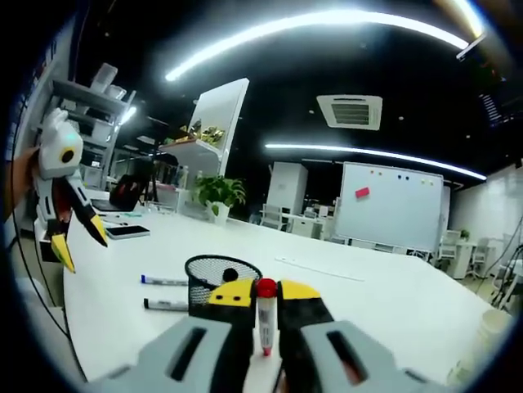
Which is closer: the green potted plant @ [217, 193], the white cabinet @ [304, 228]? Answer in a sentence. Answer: Pretty sure it's the green potted plant.
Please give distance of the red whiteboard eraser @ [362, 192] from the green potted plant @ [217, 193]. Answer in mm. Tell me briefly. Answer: Looks like 1033 mm.
